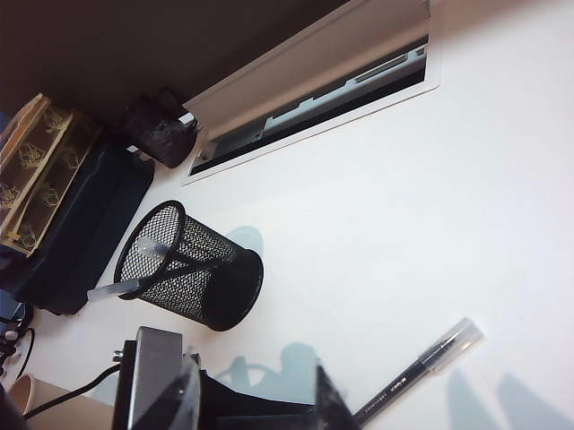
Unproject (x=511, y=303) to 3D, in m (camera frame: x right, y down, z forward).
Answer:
(0.121, 0.049, 0.226)

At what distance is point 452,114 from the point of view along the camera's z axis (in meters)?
0.324

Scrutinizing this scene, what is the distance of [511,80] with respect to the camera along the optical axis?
0.302m

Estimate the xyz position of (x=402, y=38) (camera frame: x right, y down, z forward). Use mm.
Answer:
(113, -180, 423)

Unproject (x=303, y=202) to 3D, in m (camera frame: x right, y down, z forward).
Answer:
(0.011, -0.011, 0.395)

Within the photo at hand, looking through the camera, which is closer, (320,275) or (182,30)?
(320,275)

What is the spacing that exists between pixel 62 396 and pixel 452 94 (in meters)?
0.439

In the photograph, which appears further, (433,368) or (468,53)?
(468,53)

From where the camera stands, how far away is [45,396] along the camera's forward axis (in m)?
0.367

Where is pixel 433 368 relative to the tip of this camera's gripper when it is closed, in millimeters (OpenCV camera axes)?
(90, 52, 140)

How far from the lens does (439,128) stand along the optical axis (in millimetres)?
326

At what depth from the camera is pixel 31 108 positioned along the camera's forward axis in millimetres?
636

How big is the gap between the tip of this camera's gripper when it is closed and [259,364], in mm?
247

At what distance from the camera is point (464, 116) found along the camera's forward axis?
1.035ft

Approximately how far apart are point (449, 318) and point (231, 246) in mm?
202

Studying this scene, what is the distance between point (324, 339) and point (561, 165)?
0.627 ft

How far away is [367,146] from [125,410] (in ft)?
0.940

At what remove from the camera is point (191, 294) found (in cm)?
34.3

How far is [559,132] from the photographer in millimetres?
258

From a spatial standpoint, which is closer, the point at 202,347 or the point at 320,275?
the point at 320,275

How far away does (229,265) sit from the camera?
0.362 meters

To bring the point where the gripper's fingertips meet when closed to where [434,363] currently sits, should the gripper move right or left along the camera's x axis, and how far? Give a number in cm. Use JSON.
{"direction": "right", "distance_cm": 9.1}

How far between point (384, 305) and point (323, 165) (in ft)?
0.560

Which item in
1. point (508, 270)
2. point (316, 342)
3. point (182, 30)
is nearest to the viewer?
point (508, 270)

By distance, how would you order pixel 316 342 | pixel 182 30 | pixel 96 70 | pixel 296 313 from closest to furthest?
pixel 316 342, pixel 296 313, pixel 182 30, pixel 96 70

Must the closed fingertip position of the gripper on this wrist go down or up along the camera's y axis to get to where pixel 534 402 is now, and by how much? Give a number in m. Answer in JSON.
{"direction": "down", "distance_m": 0.054}

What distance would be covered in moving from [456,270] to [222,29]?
421mm
